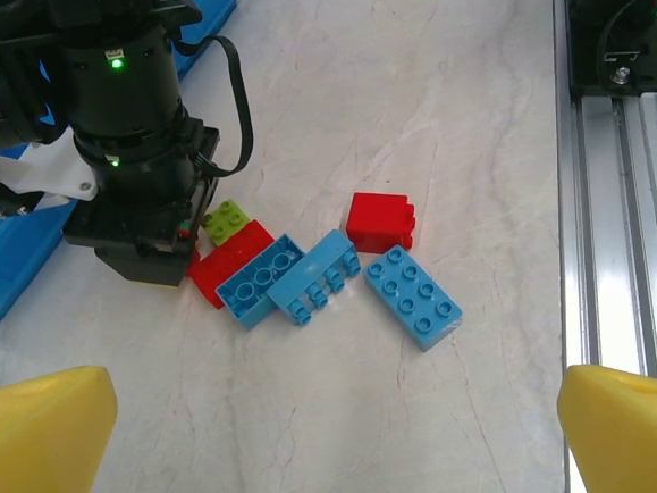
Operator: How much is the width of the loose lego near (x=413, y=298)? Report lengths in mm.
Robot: 32 mm
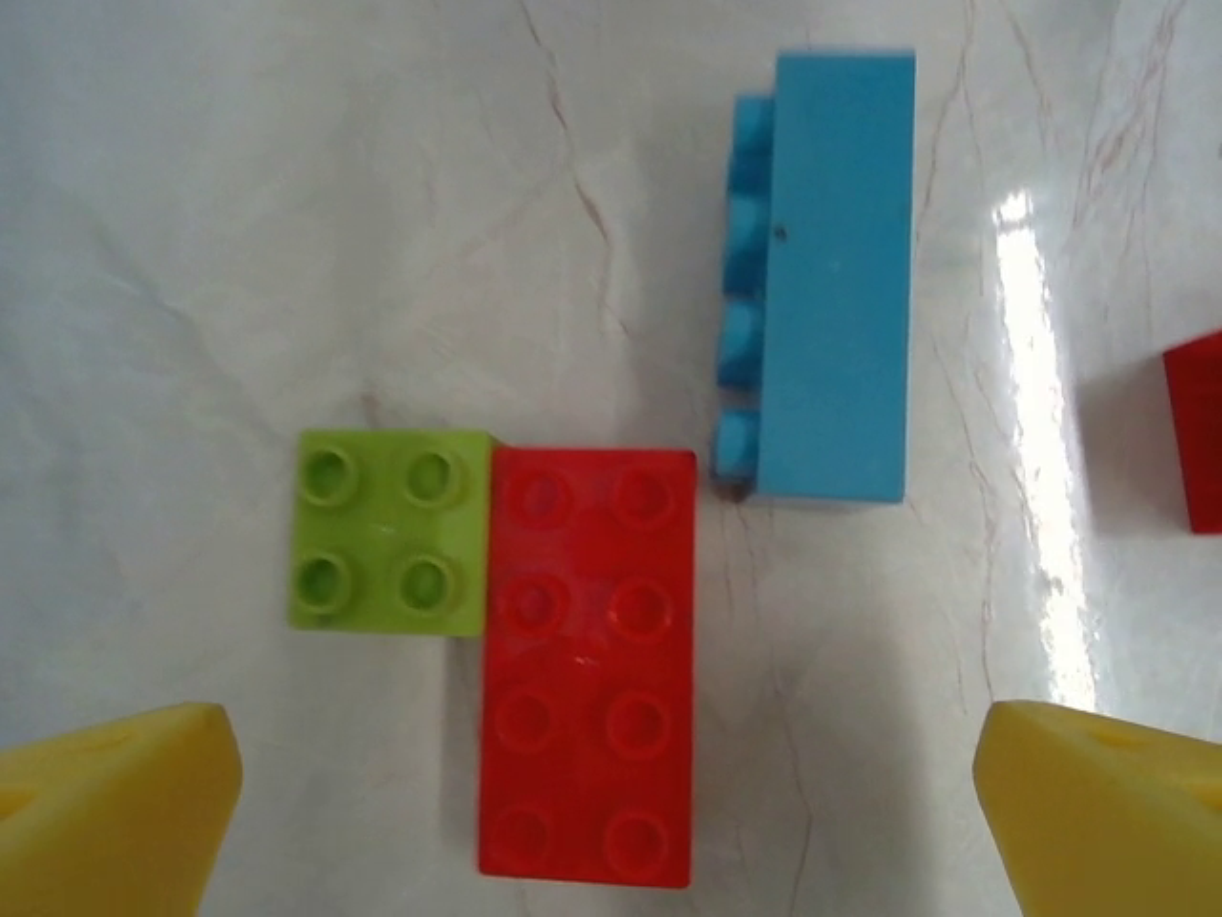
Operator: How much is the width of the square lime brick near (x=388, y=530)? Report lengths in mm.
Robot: 31 mm
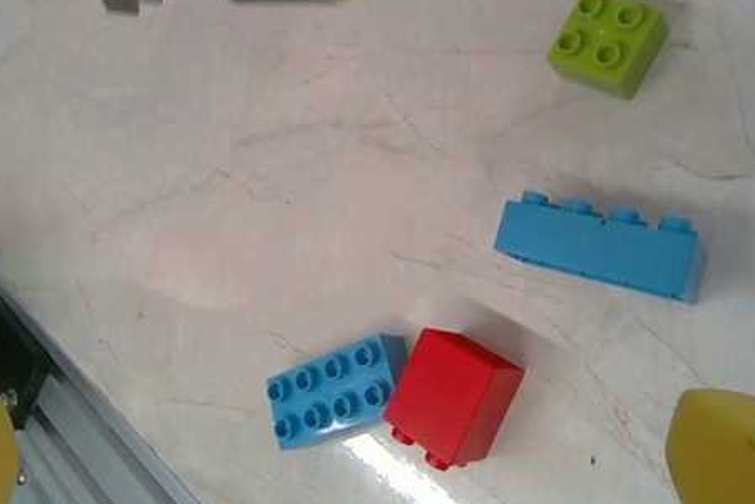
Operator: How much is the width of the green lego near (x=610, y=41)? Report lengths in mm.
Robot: 36 mm
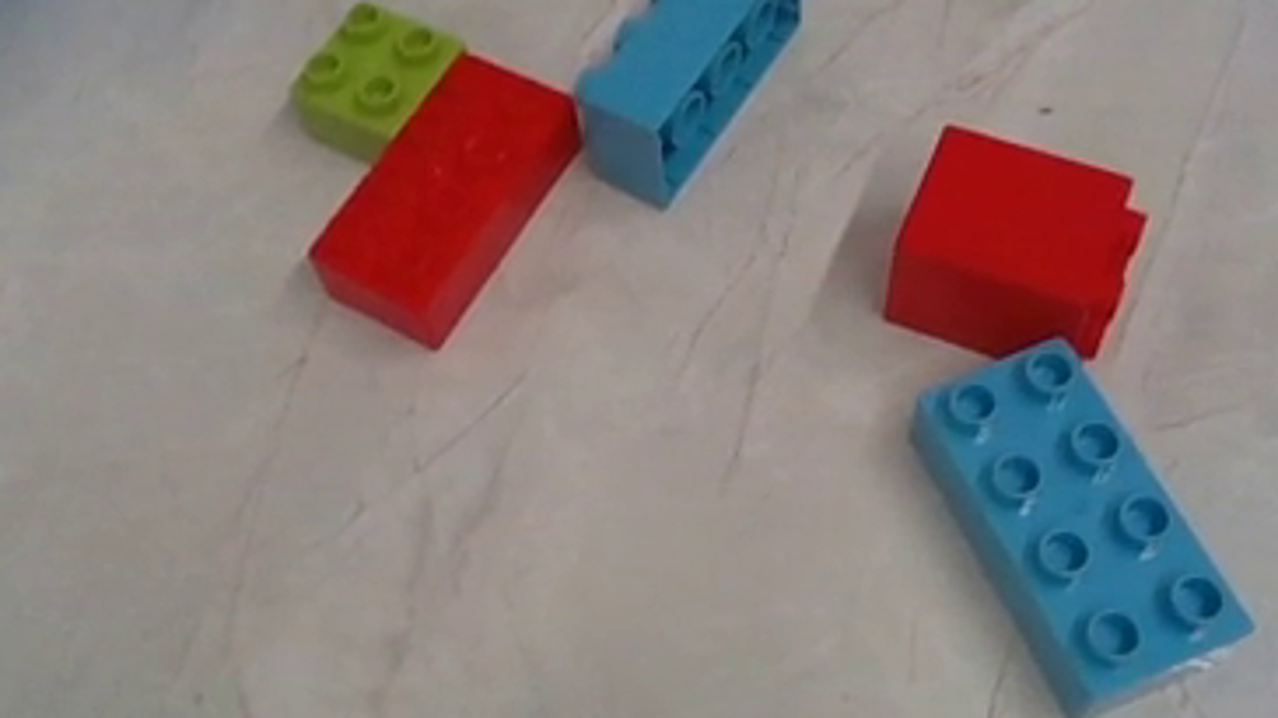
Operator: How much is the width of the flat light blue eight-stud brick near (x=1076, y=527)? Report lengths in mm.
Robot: 35 mm
